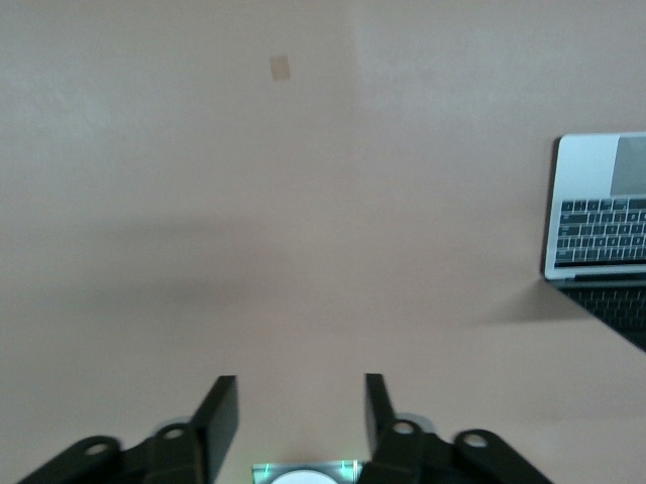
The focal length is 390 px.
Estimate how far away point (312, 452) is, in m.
0.666
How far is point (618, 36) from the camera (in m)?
0.512
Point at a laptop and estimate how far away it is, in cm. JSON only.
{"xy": [596, 234], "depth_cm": 57.4}
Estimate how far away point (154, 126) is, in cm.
53.0
